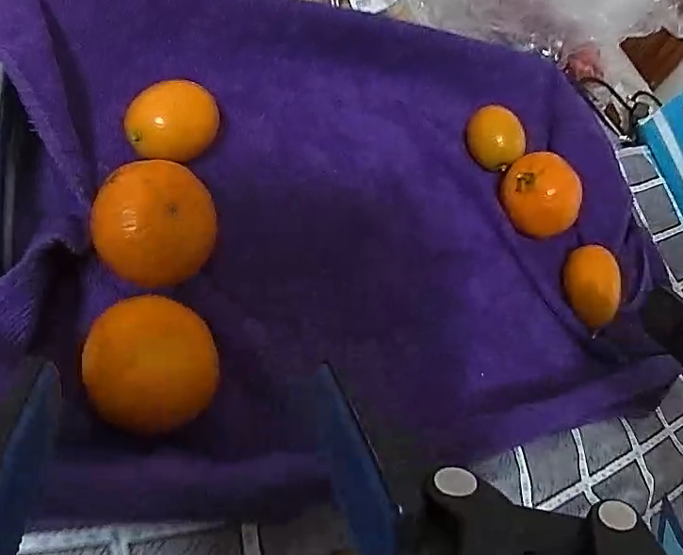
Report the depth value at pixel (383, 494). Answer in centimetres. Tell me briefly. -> Measured from the camera, pixel (383, 494) is 8.3 centimetres away.
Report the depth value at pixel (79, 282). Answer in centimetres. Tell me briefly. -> Measured from the camera, pixel (79, 282) is 17.3 centimetres away.
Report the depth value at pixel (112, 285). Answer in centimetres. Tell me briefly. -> Measured from the camera, pixel (112, 285) is 18.0 centimetres away.
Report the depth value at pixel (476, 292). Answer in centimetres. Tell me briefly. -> Measured from the camera, pixel (476, 292) is 26.2 centimetres away.
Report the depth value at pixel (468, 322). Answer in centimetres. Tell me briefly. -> Measured from the camera, pixel (468, 322) is 25.2 centimetres away.
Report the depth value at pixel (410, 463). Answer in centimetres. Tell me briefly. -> Measured from the camera, pixel (410, 463) is 8.9 centimetres away.
